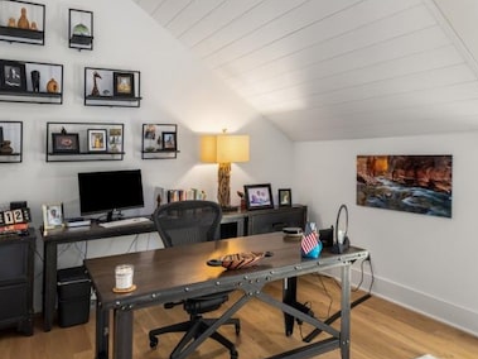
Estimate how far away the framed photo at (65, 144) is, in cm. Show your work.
Endpoints: (51, 142), (79, 142)
Physical size ≈ 23.9 cm
Size in pixels = 79 - 51 = 28 px
Focal length ≈ 410 px
Depth = focal length × physical size / size in pixels = 410 × 23.9 / 28 = 350.0 cm
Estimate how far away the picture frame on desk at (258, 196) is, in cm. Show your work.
Endpoints: (243, 196), (273, 196)
Physical size ≈ 31.2 cm
Size in pixels = 273 - 243 = 30 px
Depth = focal length × physical size / size in pixels = 410 × 31.2 / 30 = 426.4 cm
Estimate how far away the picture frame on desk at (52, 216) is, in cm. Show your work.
Endpoints: (52, 204), (52, 229)
Physical size ≈ 19.7 cm
Size in pixels = 229 - 204 = 25 px
Depth = focal length × physical size / size in pixels = 410 × 19.7 / 25 = 323.1 cm
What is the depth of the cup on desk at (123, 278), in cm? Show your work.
Endpoints: (124, 264), (124, 289)
Physical size ≈ 10.9 cm
Size in pixels = 289 - 264 = 25 px
Depth = focal length × physical size / size in pixels = 410 × 10.9 / 25 = 178.8 cm
